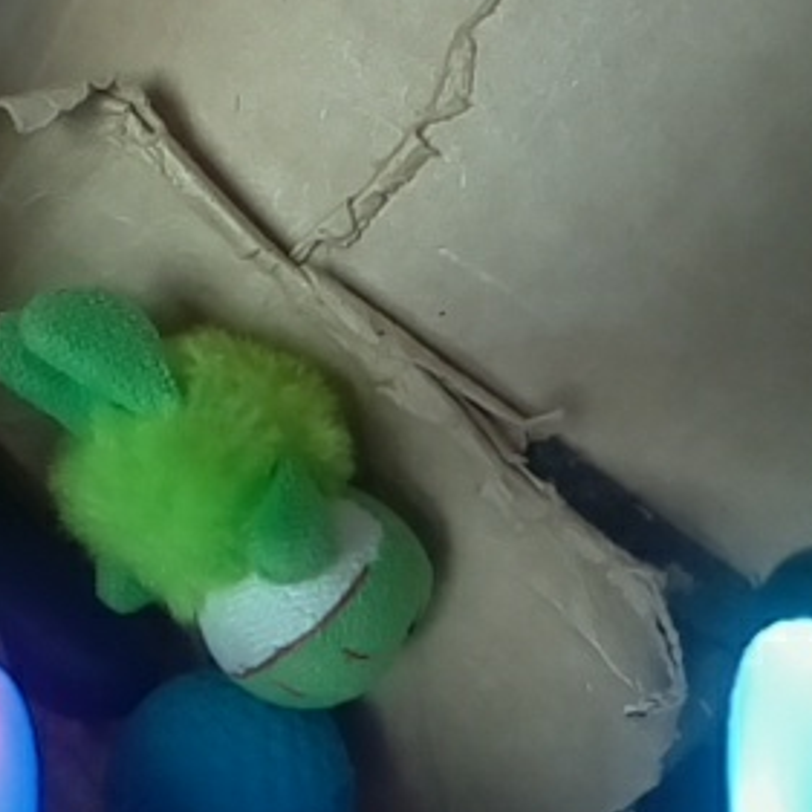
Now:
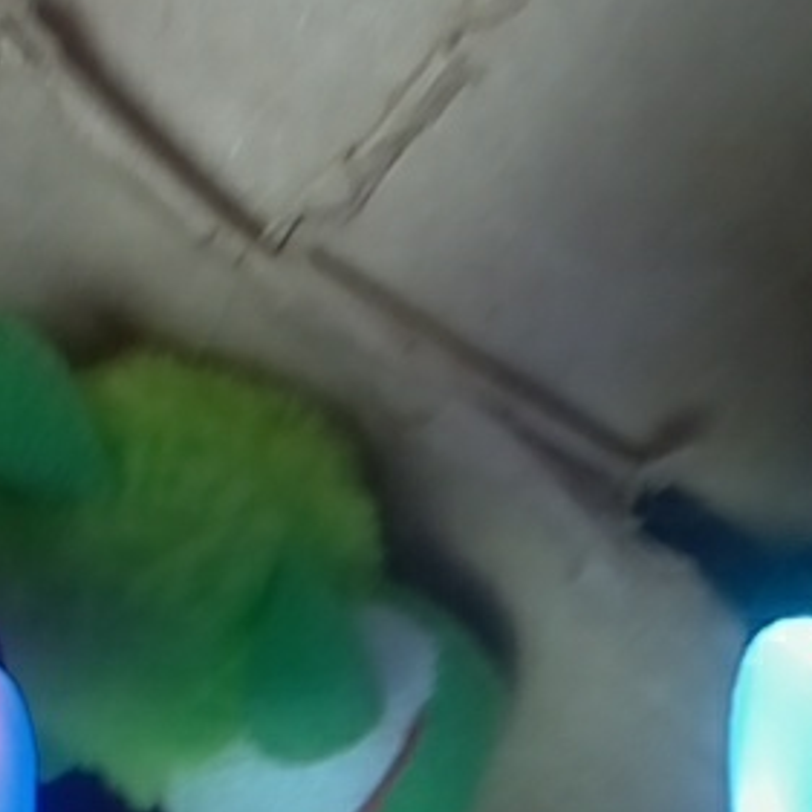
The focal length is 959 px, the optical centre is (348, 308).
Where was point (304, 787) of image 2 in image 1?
[286, 603]
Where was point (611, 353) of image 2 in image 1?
[522, 345]
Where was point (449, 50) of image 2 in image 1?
[418, 135]
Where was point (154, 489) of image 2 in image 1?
[205, 406]
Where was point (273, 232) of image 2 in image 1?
[299, 251]
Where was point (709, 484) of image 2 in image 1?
[588, 440]
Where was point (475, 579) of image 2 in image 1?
[424, 497]
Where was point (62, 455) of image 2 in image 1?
[150, 382]
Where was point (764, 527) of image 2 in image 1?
[627, 473]
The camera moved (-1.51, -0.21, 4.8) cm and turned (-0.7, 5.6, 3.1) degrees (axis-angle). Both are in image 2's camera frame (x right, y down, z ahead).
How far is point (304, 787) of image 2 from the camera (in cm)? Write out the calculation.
In image 1: (286, 603)
Lens distortion: too large to triangulate
Depth by eye ~ 8.0 cm
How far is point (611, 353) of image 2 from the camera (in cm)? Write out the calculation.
In image 1: (522, 345)
Lens distortion: small
Corrected for the turn = (522, 345) rotated by (0.7, -5.6, -3.1) degrees = (428, 326)
Parallax in x = 428 - 611 = -183 px
Pixels from centre = 428 - 348 = 80 px
Depth = (focal length * move right - pixels from centre * move ahead) / parallax = (959 * (-1.51) - 80 * 4.8) / (-183) = (-1448.09 - 384) / (-183) = -1832.09 / (-183) = 10.0 cm
